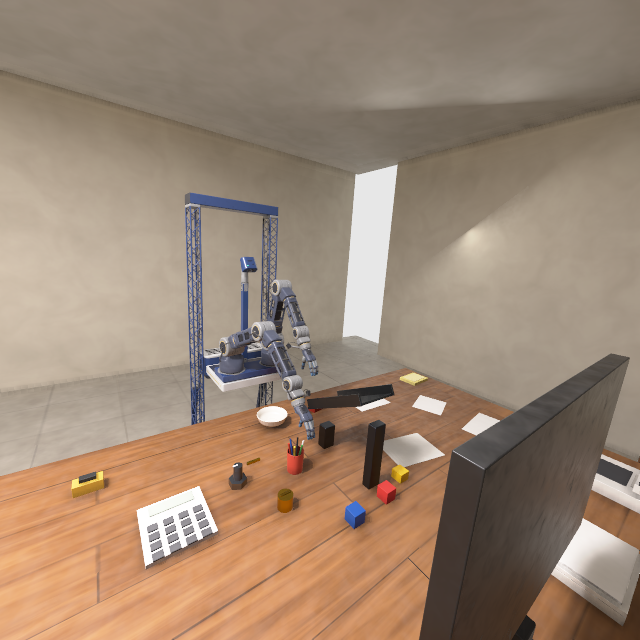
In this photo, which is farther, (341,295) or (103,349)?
(341,295)

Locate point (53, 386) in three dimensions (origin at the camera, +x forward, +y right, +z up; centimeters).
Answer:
(341.8, -305.6, -76.3)

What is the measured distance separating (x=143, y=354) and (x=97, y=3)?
3.347 meters

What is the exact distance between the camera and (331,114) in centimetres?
322.4

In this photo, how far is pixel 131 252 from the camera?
3.646 meters

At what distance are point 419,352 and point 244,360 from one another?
331.7cm

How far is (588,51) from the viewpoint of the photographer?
2.070 meters

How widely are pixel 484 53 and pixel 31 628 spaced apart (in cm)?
354.1

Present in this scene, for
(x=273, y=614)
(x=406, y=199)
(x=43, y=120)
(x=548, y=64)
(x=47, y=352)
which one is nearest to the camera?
(x=273, y=614)

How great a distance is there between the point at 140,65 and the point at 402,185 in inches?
137.20

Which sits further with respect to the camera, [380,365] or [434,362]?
[380,365]

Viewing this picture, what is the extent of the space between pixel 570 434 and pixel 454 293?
153.27 inches

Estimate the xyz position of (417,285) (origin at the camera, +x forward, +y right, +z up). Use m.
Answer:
(4.527, 1.481, 0.524)

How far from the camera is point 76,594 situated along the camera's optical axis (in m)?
0.759

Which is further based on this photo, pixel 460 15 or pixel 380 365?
pixel 380 365

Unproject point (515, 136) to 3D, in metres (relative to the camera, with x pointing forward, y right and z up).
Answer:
(3.349, 2.197, 2.062)

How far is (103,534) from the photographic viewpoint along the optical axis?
36.20 inches

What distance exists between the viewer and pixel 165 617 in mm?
724

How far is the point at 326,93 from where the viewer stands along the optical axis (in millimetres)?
2815

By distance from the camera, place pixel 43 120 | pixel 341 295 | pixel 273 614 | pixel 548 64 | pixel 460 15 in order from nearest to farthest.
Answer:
1. pixel 273 614
2. pixel 460 15
3. pixel 548 64
4. pixel 43 120
5. pixel 341 295

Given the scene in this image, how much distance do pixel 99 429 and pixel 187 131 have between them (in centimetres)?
352.2

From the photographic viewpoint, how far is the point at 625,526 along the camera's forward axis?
42.11 inches

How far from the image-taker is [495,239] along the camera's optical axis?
3.597m
